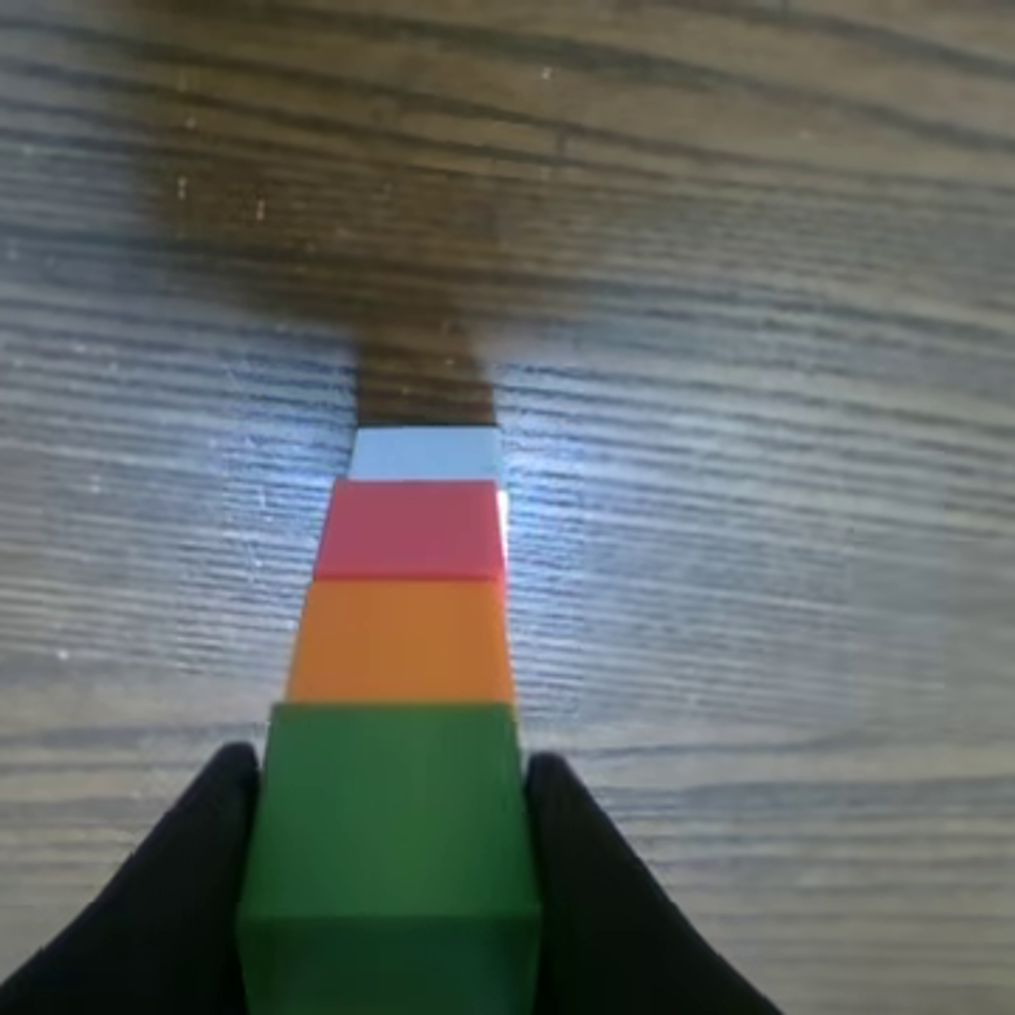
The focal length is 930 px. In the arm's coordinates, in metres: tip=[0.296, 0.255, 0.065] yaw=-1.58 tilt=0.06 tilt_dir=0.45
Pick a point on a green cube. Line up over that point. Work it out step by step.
Green cube: at (387, 897)
Going straight down, the gripper lands at: (418, 491)
Offset right in the image ≈ 0.000 m
Offset up in the image ≈ 0.011 m (measured in the arm's xy plane; from this camera angle, the point appears below the landing spot)
Image right, in the arm's axes = (cos(yaw), sin(yaw)) = (cos(-1.58), sin(-1.58)) = (-0.009, -1.000)
Image up, in the arm's axes = (-sin(yaw), cos(yaw)) = (1.000, -0.009)
Move = offset right * image right + offset up * image up = 0.000 * (-0.009, -1.000) + 0.011 * (1.000, -0.009) = (0.011, 0.000) m
New position = tip + move = (0.296, 0.255) + (0.011, 0.000) = (0.307, 0.255) m
Length of the move = sqrt(0.011^2 + 0.000^2) = 0.011 m
Lined up before moving (within 0.02 m)? 0.011 < 0.02, so yes
